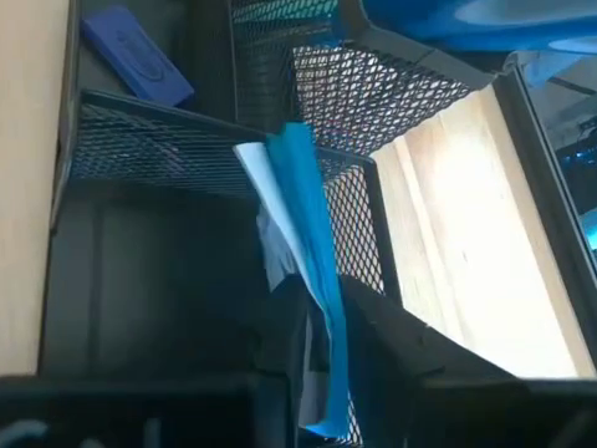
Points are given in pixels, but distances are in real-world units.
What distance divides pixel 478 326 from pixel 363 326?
19.5 cm

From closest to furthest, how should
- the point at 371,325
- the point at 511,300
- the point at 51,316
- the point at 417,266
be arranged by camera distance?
the point at 371,325, the point at 51,316, the point at 417,266, the point at 511,300

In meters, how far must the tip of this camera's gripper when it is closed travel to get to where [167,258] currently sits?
0.07

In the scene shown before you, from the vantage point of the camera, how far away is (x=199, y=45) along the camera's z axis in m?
0.18

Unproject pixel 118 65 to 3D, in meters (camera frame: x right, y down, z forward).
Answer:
(-0.073, -0.064, 0.159)

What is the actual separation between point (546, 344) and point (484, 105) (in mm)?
187

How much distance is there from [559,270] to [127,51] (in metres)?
0.34

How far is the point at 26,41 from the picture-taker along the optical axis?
0.457 feet

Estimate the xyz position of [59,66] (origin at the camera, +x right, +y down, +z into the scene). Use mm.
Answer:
(-88, -58, 144)

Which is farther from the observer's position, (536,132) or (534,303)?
(536,132)

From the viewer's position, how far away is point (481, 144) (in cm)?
30.9

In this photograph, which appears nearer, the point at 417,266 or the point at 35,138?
the point at 35,138

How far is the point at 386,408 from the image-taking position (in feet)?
0.22

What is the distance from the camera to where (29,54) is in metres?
0.14

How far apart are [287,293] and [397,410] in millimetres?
34

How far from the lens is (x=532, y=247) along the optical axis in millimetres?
309

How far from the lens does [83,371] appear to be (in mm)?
122

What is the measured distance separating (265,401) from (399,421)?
29mm

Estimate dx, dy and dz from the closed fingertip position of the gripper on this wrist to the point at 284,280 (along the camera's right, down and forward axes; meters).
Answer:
(-0.010, -0.004, -0.012)

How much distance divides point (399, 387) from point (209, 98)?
0.15m

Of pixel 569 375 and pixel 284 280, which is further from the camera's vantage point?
pixel 569 375

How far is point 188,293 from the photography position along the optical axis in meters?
0.15

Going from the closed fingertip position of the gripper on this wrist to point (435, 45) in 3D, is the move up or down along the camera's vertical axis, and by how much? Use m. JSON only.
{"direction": "up", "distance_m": 0.066}

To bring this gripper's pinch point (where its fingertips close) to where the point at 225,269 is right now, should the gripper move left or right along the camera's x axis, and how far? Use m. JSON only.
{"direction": "left", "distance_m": 0.036}

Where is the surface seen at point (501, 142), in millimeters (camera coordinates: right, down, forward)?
(164, -66, 329)

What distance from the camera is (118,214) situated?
143mm

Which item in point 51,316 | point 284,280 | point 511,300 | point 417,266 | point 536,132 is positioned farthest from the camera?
point 536,132
